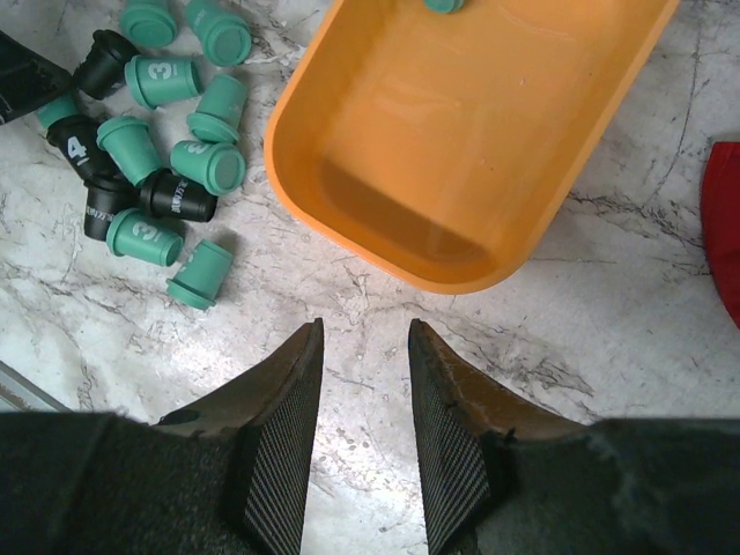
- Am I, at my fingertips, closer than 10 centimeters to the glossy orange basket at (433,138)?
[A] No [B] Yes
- [A] No
